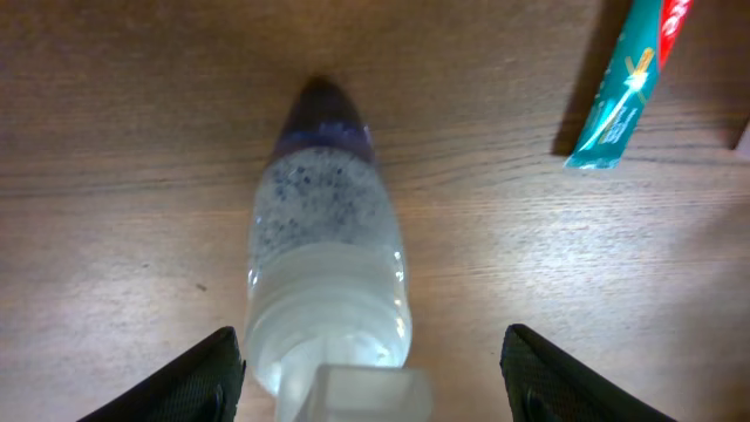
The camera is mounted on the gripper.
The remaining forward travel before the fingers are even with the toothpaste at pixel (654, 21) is 11.7 centimetres.
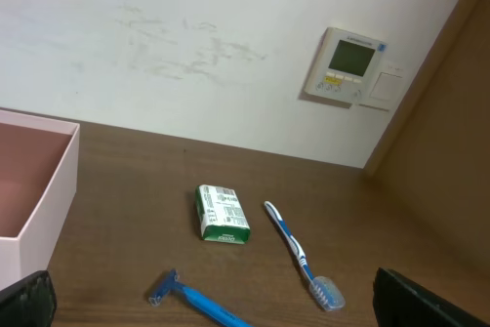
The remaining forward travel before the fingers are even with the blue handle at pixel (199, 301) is 14.1 centimetres.
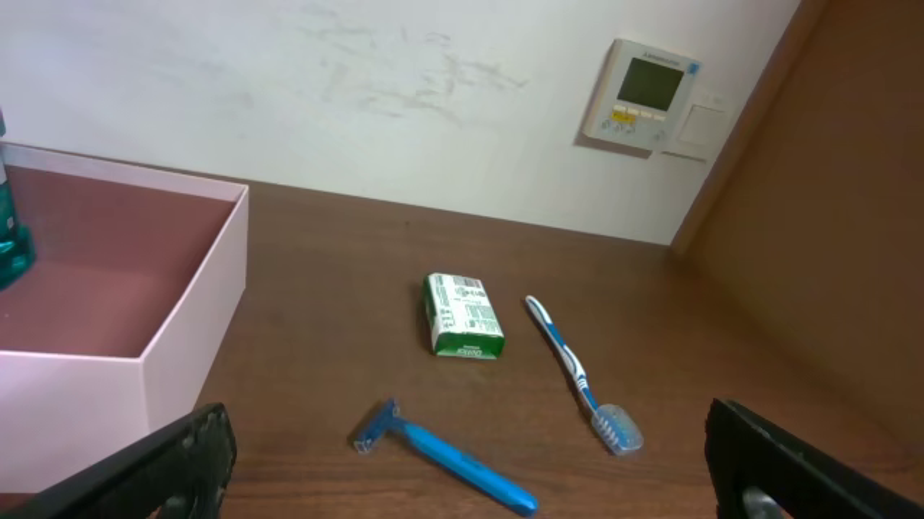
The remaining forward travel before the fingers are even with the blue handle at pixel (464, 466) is 13.3 centimetres.
